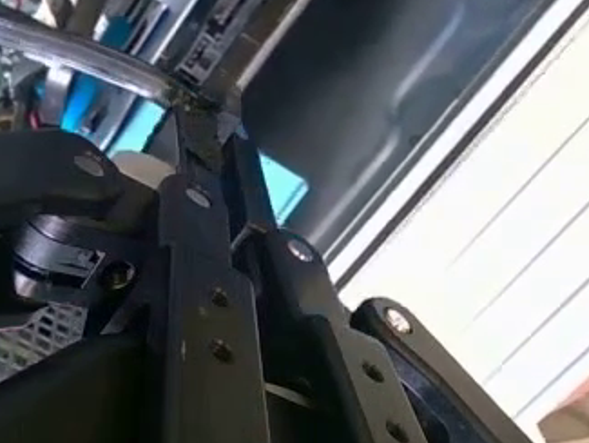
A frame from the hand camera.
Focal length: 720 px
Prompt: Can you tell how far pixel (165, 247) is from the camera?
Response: 10.0 centimetres

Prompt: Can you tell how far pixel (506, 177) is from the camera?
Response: 39.5 centimetres

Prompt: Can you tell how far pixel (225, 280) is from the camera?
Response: 9.8 centimetres

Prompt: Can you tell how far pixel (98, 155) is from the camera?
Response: 11.1 centimetres

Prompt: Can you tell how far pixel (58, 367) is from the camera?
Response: 7.8 centimetres

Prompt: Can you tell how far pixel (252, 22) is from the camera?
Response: 17.5 centimetres

